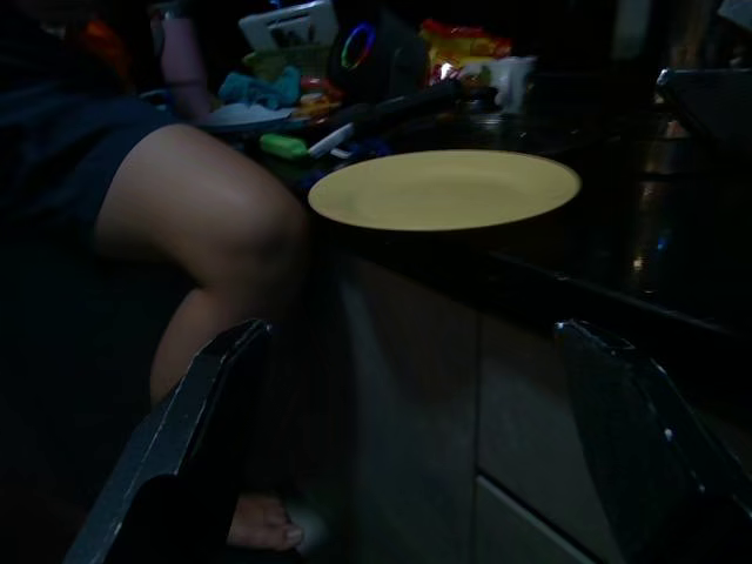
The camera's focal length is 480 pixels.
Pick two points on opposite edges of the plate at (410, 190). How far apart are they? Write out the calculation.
Actual size ≈ 21.2 cm
Edge pixels: (311, 190), (577, 190)
Size in pixels = 577 - 311 = 266 px
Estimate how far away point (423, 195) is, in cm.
42.4
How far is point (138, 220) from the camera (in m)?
0.47
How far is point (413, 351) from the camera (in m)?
0.45
